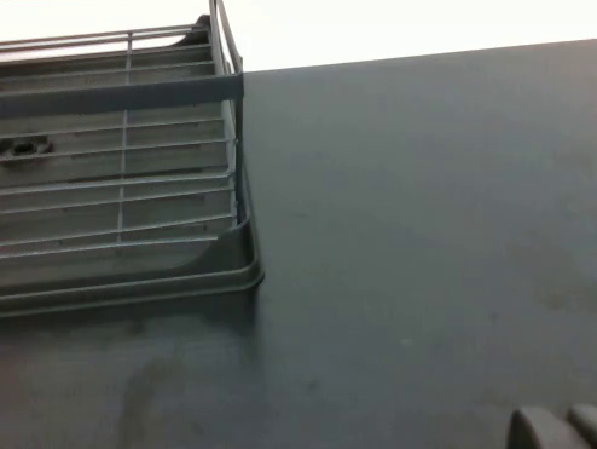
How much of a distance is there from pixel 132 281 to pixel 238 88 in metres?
0.122

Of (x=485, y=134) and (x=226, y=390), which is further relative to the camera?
(x=485, y=134)

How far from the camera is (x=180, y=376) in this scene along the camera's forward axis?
346 mm

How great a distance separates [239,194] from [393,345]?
4.74 inches

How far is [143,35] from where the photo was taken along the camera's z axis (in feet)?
2.042

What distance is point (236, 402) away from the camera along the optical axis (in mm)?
336

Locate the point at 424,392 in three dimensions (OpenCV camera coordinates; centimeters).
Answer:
(5.9, 7.8, 34.2)

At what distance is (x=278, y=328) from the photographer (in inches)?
14.65

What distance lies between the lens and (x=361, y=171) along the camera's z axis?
48.2 centimetres

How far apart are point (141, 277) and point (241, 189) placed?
7.3cm

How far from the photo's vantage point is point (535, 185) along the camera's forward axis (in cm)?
47.1

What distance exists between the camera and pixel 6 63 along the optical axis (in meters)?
0.588

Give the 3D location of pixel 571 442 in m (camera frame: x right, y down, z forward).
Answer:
(0.037, 0.030, 0.101)

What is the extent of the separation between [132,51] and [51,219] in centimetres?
22.0

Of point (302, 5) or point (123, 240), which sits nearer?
point (123, 240)

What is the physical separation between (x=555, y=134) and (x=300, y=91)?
0.604 ft

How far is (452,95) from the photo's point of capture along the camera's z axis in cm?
56.0

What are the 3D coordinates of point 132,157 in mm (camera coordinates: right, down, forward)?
(-112, -45, 491)

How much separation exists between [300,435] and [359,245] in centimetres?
13.5

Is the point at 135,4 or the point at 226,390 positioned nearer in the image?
the point at 226,390

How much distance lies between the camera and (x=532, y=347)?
36.5cm
